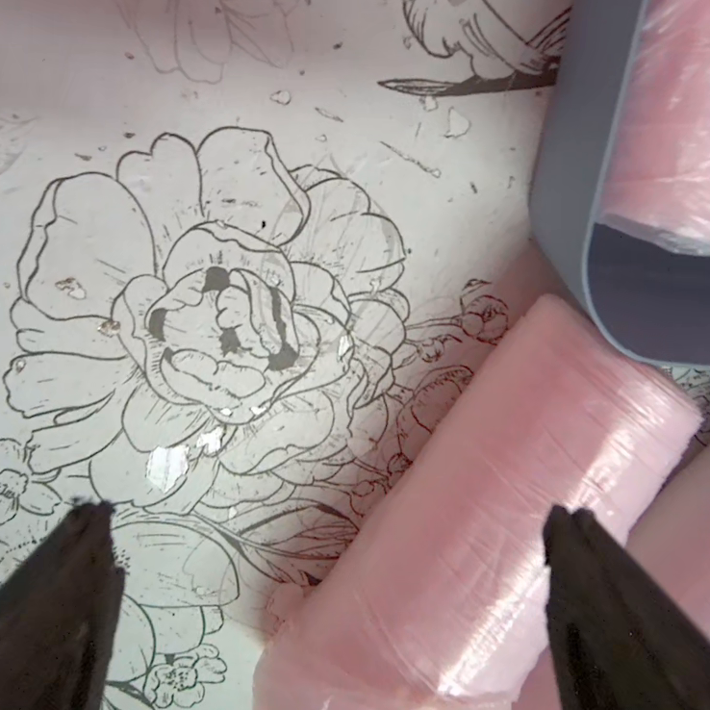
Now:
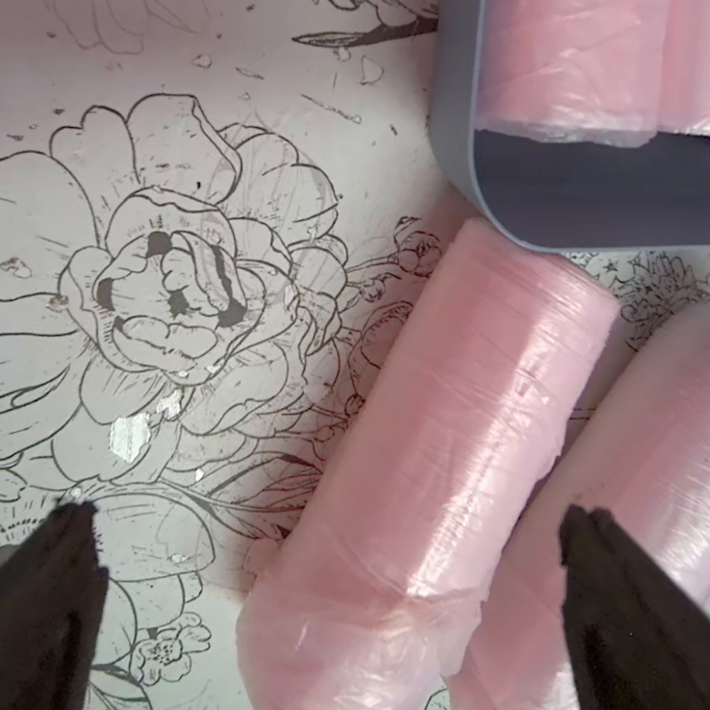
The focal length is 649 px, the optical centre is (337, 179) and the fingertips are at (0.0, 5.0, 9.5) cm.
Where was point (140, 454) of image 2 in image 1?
[176, 485]
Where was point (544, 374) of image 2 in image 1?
[612, 487]
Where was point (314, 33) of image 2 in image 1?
[402, 78]
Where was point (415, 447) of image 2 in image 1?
[463, 539]
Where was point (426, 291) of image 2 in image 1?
[490, 364]
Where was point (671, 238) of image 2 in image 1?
out of view
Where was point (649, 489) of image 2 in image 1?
[706, 607]
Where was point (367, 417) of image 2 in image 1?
[412, 483]
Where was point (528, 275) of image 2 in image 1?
[609, 379]
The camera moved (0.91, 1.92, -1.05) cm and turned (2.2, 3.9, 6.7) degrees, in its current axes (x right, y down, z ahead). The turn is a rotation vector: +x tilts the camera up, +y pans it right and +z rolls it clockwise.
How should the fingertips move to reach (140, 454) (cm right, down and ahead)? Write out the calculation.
In image 1: (176, 485)
Lens distortion: small
With the camera's turn undone = (176, 485) rotated by (-2.2, -3.9, -6.7) degrees = (165, 542)
Parallax in y = 542 - 454 = 88 px
Pixels from centre = 542 - 179 = 363 px
Depth = (focal length * move down - pixels from centre * move ahead) / parallax = (649 * 1.92 - 363 * (-1.05)) / 88 = (1246.08 - (-381.15)) / 88 = 1627.23 / 88 = 18.5 cm
Right of the camera ≈ -5.6 cm
Down from the camera ≈ 7.4 cm
Offset = (right, down, depth) - fingertips = (-5.6, 7.4, 18.5) - (0.0, 5.0, 9.5) = (-5.6, 2.4, 9.0) cm
Between the fingers? no
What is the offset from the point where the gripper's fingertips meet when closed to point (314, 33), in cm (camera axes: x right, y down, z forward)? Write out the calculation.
In image 1: (402, 78)
Lens distortion: small
With the camera's turn undone = (402, 78) rotated by (-2.2, -3.9, -6.7) degrees = (347, 99)
Parallax in y = 99 - 33 = 66 px
Pixels from centre = 99 - 179 = -80 px
Depth = (focal length * move down - pixels from centre * move ahead) / parallax = (649 * 1.92 - (-80) * (-1.05)) / 66 = (1246.08 - 84) / 66 = 1162.08 / 66 = 17.6 cm
Right of the camera ≈ -0.6 cm
Down from the camera ≈ -3.7 cm
Offset = (right, down, depth) - fingertips = (-0.6, -3.7, 17.6) - (0.0, 5.0, 9.5) = (-0.6, -8.7, 8.1) cm
Between the fingers? no
